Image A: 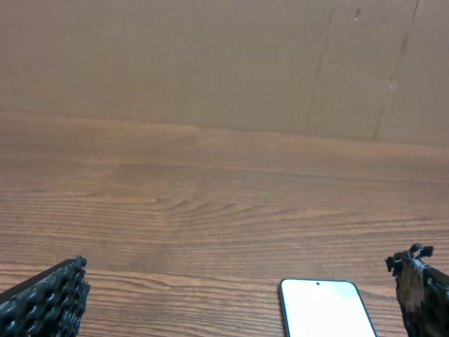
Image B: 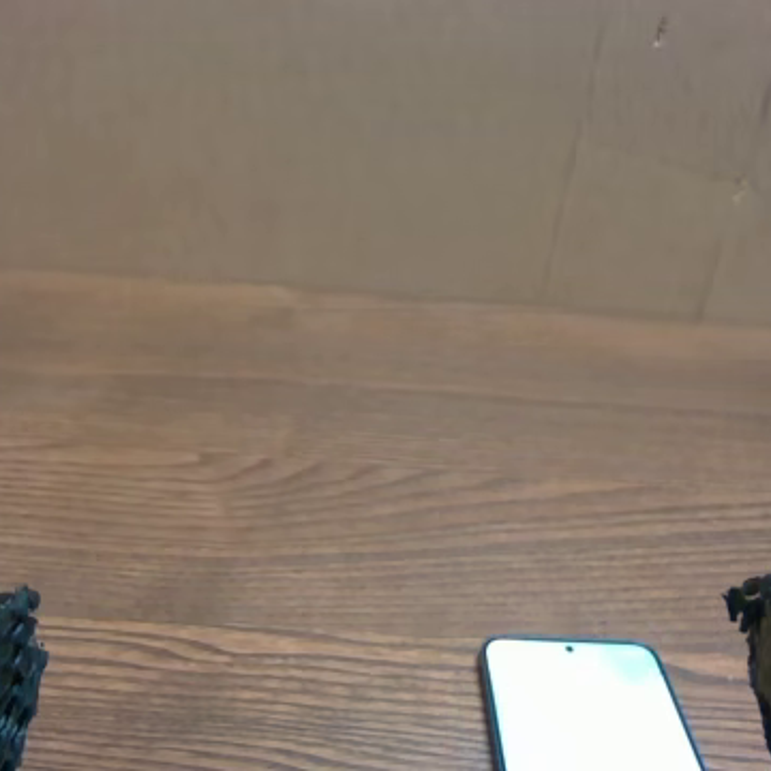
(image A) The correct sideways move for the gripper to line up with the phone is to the right.
